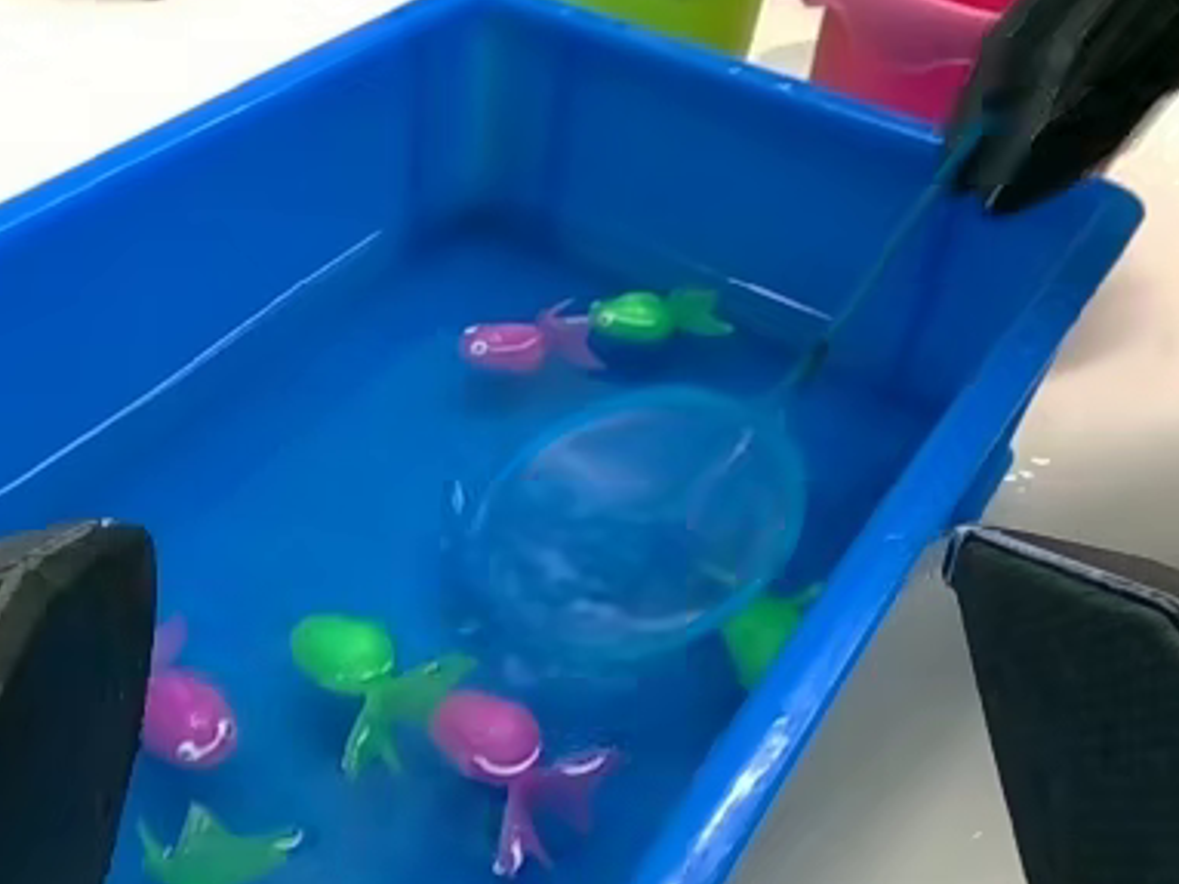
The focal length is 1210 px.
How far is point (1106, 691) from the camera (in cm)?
7.7
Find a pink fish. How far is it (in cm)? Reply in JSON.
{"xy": [494, 743], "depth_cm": 22.7}
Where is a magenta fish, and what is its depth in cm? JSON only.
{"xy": [521, 349], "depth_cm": 32.5}
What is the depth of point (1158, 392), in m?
0.36
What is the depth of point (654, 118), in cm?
32.5
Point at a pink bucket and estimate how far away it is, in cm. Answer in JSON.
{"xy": [909, 35], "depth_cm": 32.7}
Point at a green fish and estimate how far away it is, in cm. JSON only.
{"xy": [343, 657], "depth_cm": 24.0}
